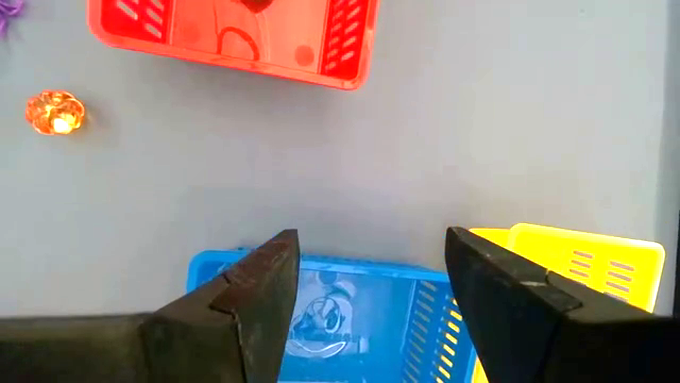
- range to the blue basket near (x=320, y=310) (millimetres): 222
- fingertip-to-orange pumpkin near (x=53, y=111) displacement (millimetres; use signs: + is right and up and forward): [-152, +32, +77]
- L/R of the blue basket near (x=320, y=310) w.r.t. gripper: left
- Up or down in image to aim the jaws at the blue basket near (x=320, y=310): down
